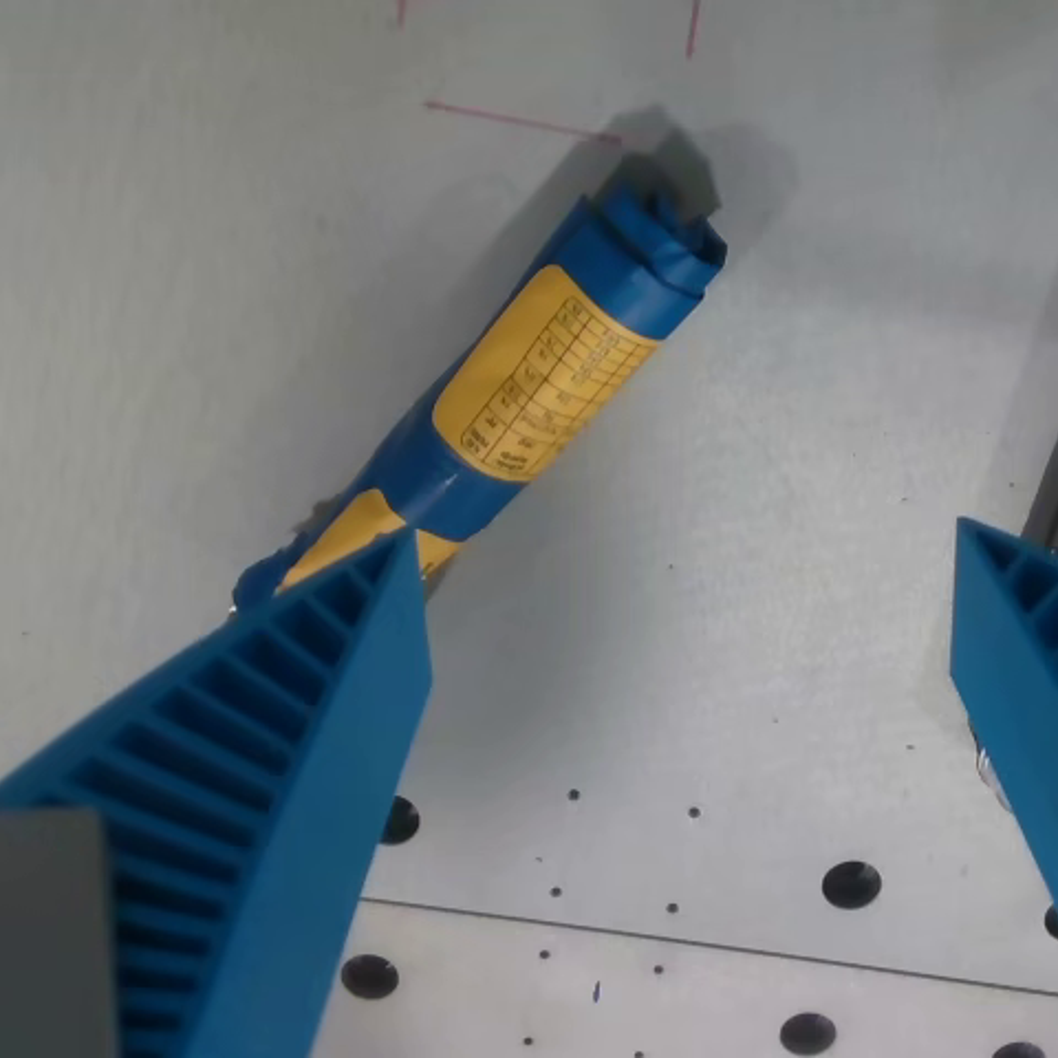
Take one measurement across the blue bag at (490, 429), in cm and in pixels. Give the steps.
Real size ≈ 3.1 cm
Opposite edges: (439, 383), (539, 473)
Apparent size = √((539 − 439)² + (473 − 383)²) = 135 px
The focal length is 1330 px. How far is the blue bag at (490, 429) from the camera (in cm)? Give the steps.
Depth = focal length × real size ÷ apparent size = 1330 × 3.1 ÷ 135 = 30.5 cm
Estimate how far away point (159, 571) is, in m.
0.362
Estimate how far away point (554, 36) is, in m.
0.303
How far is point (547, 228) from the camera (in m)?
0.322
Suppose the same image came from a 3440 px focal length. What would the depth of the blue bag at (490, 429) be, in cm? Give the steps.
Depth = focal length × real size ÷ apparent size = 3440 × 3.1 ÷ 135 = 79.0 cm
